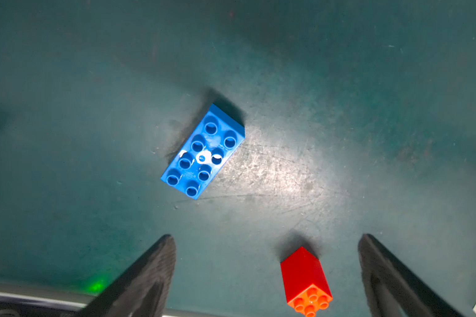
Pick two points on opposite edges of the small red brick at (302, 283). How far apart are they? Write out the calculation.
True size ≈ 4.1 cm
Edges: (284, 290), (324, 276)
Size in pixels = √((324 − 284)² + (290 − 276)²) = 42 px
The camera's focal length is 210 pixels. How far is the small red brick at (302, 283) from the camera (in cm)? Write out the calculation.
Depth = focal length × true size / size in pixels = 210 × 4.1 / 42 = 20.5 cm
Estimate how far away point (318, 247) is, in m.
0.219
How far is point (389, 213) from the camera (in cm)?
21.3
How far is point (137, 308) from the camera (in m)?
0.072
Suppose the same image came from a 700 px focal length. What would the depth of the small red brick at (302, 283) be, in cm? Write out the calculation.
Depth = focal length × true size / size in pixels = 700 × 4.1 / 42 = 68.3 cm
